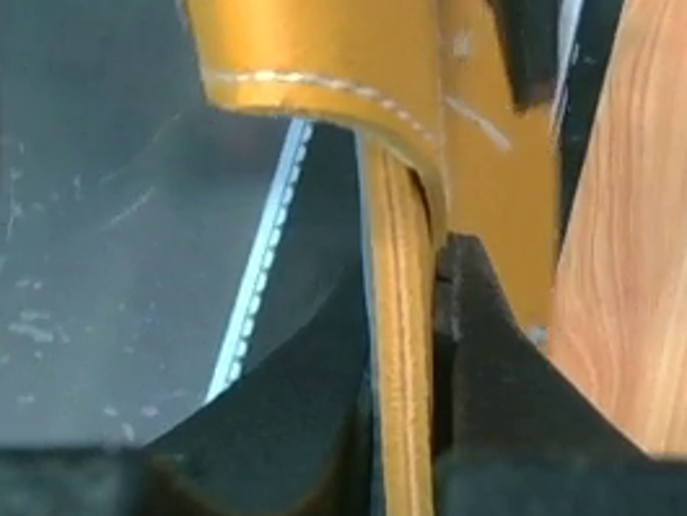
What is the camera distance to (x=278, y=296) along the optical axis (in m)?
0.539

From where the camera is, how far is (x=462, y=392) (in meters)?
0.092

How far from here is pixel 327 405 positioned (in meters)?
0.091

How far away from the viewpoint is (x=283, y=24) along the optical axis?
0.080 m

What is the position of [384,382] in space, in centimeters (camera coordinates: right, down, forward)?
(0.4, 1.0, 9.3)

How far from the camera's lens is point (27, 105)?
606 millimetres

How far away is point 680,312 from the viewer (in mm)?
488

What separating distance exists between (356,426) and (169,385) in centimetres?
46.6

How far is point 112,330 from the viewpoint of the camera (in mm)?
561

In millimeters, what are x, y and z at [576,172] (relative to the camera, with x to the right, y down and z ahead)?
(111, -40, 519)

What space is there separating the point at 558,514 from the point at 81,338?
0.547 m

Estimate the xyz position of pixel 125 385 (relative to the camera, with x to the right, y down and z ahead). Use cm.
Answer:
(-10.0, 5.8, 55.2)

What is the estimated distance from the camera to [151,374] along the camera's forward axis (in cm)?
55.0

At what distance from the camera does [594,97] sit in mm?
526
